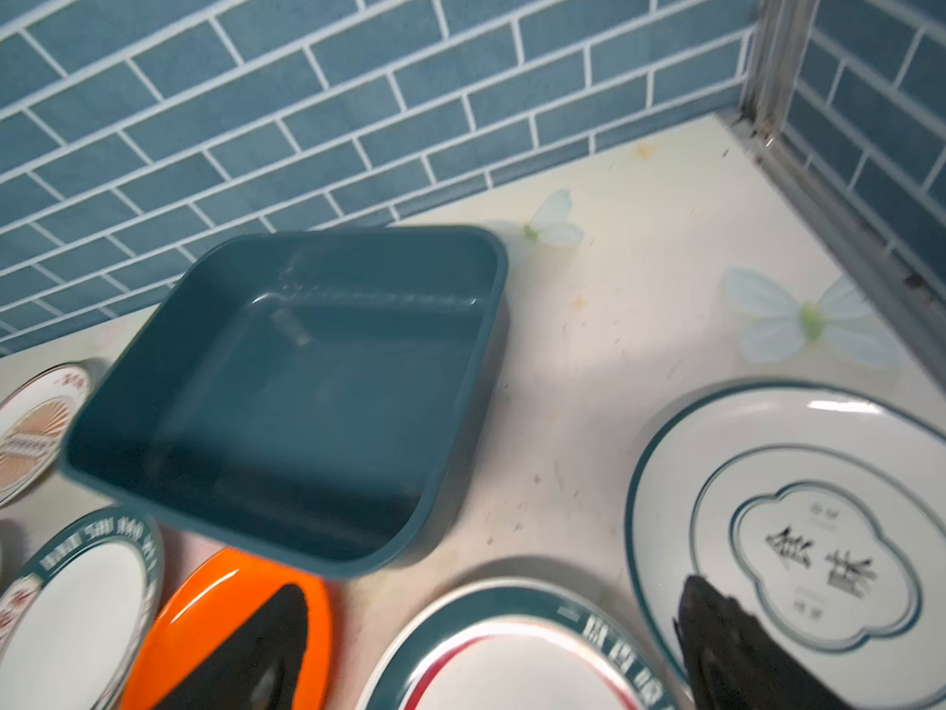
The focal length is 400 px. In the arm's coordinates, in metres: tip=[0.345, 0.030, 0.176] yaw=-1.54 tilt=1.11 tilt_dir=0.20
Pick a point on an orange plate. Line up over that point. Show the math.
Orange plate: pixel (237, 580)
Spot straight below the gripper: (571, 641)
Offset right in the picture ≈ -0.233 m
Offset up in the picture ≈ 0.038 m
Picture right, in the arm's axes = (cos(yaw), sin(yaw)) = (cos(-1.54), sin(-1.54)) = (0.031, -1.000)
Picture up, in the arm's axes = (-sin(yaw), cos(yaw)) = (1.000, 0.031)
Move = offset right × picture right + offset up × picture up = -0.233 × (0.031, -1.000) + 0.038 × (1.000, 0.031) = (0.031, 0.234) m
New position = tip + move = (0.345, 0.030) + (0.031, 0.234) = (0.376, 0.264) m
Length of the move = √(0.031² + 0.234²) = 0.236 m
Already lined up (within 0.02 m)? 0.236 ≥ 0.02, so no
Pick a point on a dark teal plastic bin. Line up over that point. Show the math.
Dark teal plastic bin: pixel (281, 418)
Spot straight below the gripper: (571, 641)
Offset right in the picture ≈ -0.239 m
Offset up in the picture ≈ 0.164 m
Picture right, in the arm's axes = (cos(yaw), sin(yaw)) = (cos(-1.54), sin(-1.54)) = (0.031, -1.000)
Picture up, in the arm's axes = (-sin(yaw), cos(yaw)) = (1.000, 0.031)
Move = offset right × picture right + offset up × picture up = -0.239 × (0.031, -1.000) + 0.164 × (1.000, 0.031) = (0.157, 0.244) m
New position = tip + move = (0.345, 0.030) + (0.157, 0.244) = (0.502, 0.274) m
Length of the move = √(0.157² + 0.244²) = 0.290 m
Already lined up (within 0.02 m)? 0.290 ≥ 0.02, so no
